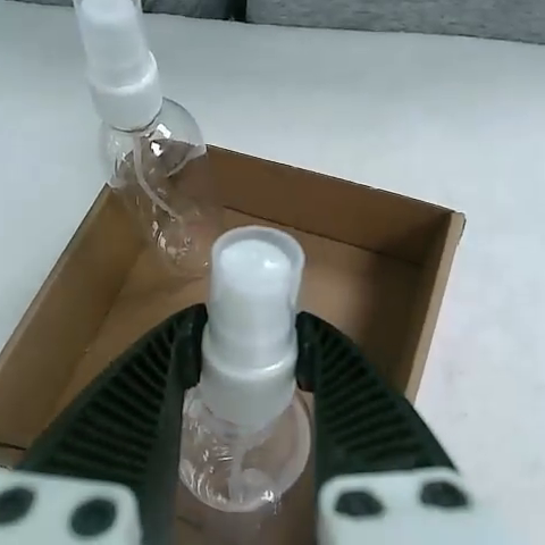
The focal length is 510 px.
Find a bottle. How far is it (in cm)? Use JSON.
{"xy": [150, 141], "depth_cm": 18.5}
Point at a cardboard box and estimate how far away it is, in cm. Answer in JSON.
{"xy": [379, 246], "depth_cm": 25.4}
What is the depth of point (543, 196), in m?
0.27
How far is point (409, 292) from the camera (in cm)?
24.9
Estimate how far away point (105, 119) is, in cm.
17.6
